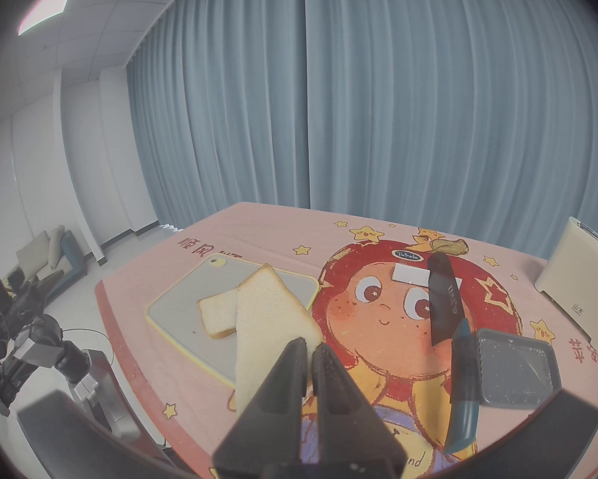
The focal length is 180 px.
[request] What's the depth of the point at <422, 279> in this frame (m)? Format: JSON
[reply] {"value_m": 0.254}
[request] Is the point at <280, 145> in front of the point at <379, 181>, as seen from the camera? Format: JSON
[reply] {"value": false}
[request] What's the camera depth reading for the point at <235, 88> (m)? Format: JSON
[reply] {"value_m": 1.041}
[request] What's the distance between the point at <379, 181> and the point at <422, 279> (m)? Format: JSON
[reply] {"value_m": 0.764}
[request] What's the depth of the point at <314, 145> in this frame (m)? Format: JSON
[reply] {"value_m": 0.929}
